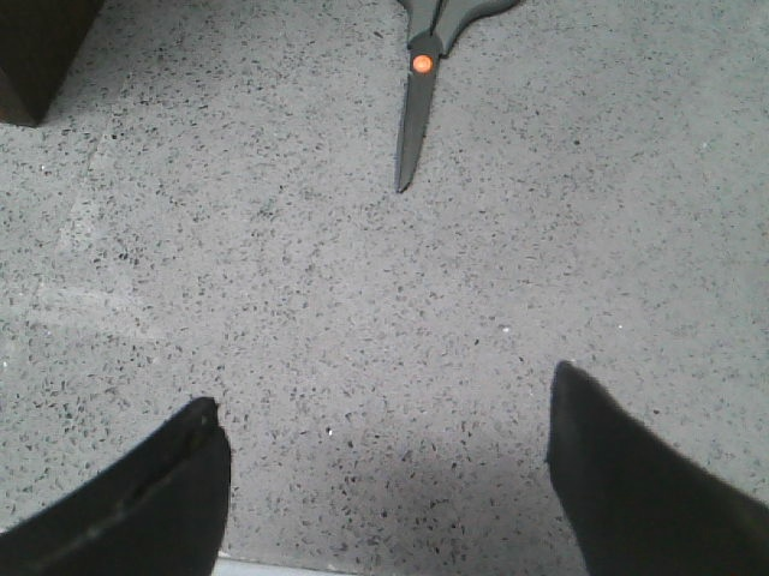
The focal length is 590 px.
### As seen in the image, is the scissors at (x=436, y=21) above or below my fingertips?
Above.

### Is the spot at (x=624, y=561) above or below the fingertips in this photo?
Below.

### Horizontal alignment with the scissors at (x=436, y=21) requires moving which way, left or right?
Right.

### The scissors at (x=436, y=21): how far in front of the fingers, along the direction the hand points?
Approx. 26.9 cm.

